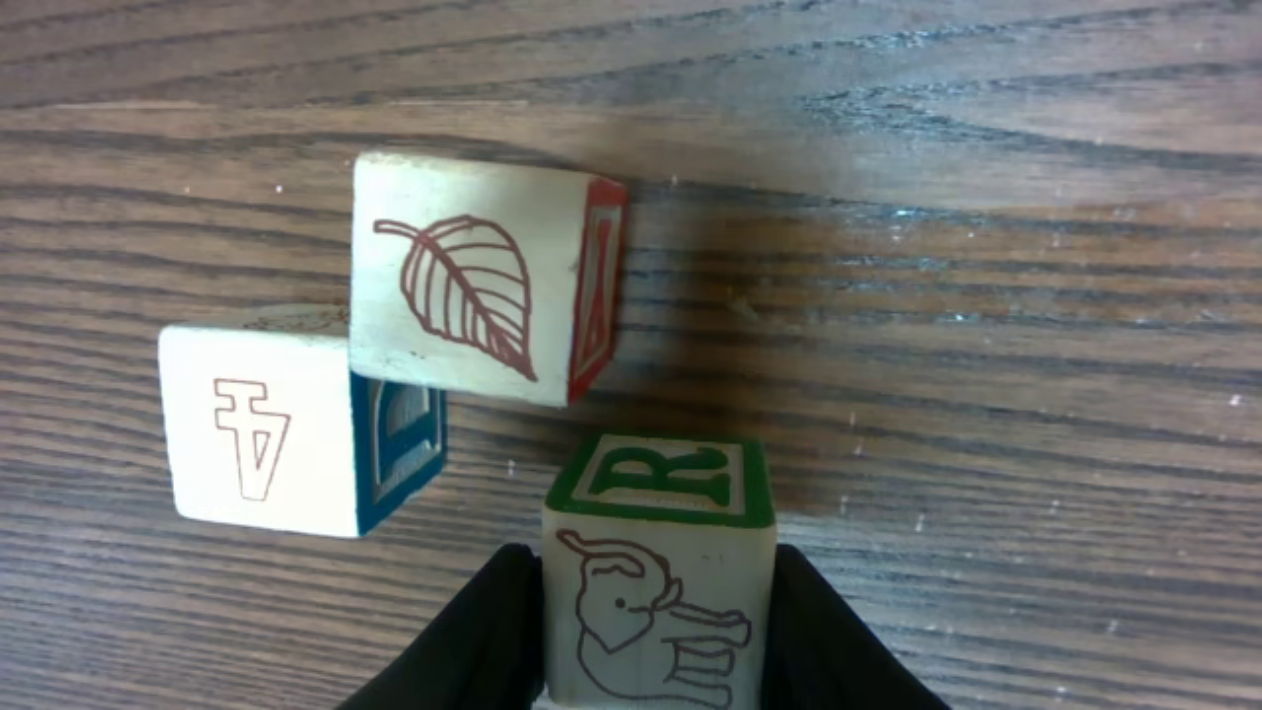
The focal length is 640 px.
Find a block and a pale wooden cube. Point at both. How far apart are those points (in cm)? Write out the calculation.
Block: pixel (304, 442), depth ≈ 8.9 cm
Pale wooden cube: pixel (488, 239), depth ≈ 7.9 cm
Difference in the image plane ≈ 3.8 cm
Depth difference = 8.9 - 7.9 = 1.0 cm
Distance = √(difference in the image plane² + depth difference²) = √(3.8² + 1.0²) = 3.9 cm
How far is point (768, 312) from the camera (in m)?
0.105
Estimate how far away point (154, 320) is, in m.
0.124
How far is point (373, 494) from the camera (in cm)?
9.4
